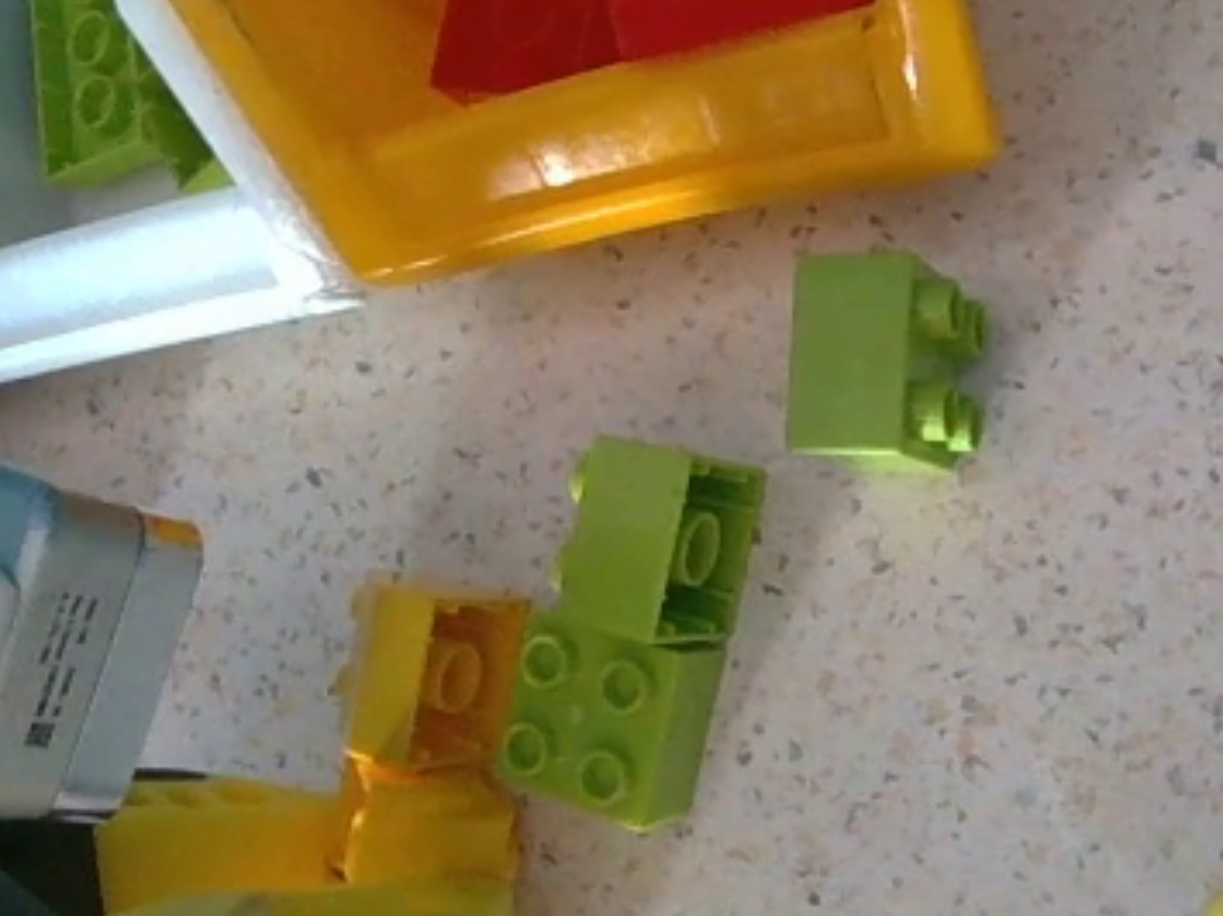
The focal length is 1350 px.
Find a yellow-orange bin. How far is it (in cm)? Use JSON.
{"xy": [935, 5], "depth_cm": 18.9}
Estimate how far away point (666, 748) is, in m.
0.23
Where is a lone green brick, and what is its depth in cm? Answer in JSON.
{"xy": [883, 352], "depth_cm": 20.6}
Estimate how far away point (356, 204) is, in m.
0.24
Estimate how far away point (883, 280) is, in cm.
20.7
